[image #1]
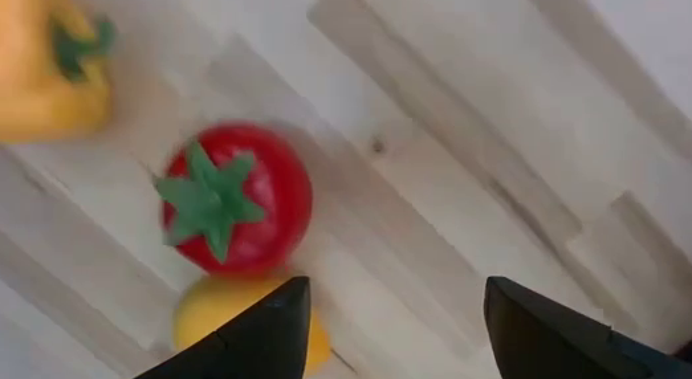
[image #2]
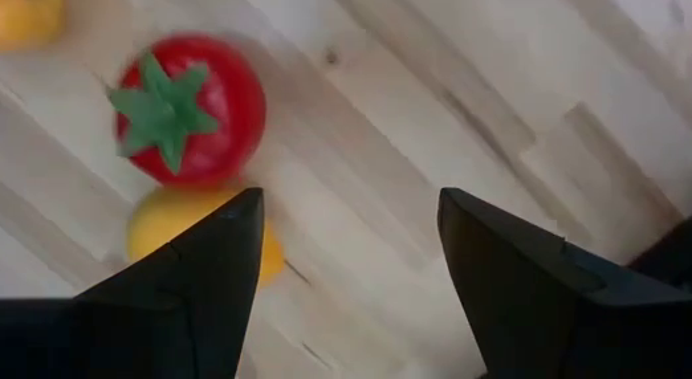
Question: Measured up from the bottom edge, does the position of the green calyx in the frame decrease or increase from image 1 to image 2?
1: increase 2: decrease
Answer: 1

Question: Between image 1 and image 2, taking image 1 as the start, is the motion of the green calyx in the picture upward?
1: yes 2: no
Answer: 1

